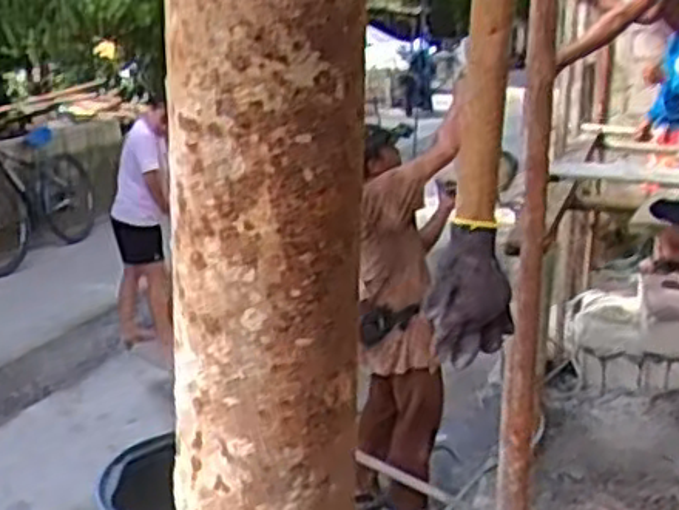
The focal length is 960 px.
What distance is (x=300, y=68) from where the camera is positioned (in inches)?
8.32

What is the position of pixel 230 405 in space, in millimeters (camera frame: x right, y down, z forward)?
(-26, 36, 228)

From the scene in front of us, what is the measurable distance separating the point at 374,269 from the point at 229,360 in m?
2.696

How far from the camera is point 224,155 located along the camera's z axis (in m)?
0.214

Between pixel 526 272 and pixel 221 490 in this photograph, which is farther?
pixel 526 272

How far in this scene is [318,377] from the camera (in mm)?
230

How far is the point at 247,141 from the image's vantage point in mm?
212

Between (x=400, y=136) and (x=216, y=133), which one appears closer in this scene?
(x=216, y=133)

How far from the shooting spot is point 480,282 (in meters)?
1.070

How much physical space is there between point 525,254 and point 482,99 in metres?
0.800

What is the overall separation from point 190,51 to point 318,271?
0.057 metres

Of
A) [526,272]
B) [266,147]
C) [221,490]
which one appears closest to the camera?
[266,147]

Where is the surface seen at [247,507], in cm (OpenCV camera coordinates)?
(-2.2, 6.1, 23.3)

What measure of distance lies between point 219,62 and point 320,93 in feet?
0.076

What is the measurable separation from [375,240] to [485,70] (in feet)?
6.020

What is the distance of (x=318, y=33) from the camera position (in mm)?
211

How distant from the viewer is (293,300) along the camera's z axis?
0.222 m

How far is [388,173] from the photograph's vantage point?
9.140 feet

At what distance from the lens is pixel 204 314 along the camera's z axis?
22.5cm

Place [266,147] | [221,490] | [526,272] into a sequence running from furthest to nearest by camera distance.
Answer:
[526,272], [221,490], [266,147]

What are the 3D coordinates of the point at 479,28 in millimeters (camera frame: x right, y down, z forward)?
(147, -237, 1013)

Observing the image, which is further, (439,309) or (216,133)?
(439,309)

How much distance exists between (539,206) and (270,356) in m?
1.624
